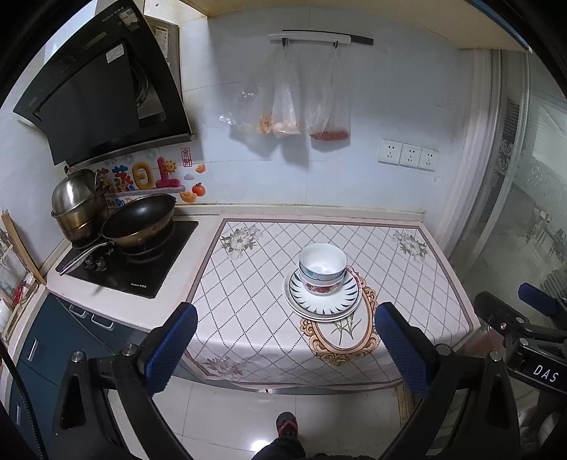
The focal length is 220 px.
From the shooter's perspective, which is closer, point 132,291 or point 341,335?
point 341,335

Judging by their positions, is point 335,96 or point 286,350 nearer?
point 286,350

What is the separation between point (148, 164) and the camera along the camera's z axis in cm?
75.4

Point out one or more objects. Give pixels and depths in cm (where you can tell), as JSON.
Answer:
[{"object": "plates", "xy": [321, 304], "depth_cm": 50.5}, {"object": "wok", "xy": [140, 219], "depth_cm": 72.4}, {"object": "desk", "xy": [248, 304], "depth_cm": 53.3}, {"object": "steel pot", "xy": [76, 202]}, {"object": "stove", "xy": [131, 261], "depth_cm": 63.6}]

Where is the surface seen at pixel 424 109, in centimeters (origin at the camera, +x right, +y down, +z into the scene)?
(49.5, -46.1, 55.2)

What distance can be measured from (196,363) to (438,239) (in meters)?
1.01

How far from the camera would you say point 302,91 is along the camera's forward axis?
1.837ft

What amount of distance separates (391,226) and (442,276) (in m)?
0.30

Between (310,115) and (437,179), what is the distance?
58.2 centimetres

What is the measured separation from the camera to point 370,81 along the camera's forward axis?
20.78 inches

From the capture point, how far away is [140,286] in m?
0.56

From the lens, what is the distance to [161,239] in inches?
25.29

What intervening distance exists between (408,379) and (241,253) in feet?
2.14

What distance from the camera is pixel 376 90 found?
54.5 centimetres

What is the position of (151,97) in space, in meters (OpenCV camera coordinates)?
(-0.430, -0.456, 0.495)

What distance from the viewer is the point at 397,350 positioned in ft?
0.27

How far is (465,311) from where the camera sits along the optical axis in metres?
0.46

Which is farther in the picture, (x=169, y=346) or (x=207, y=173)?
(x=207, y=173)
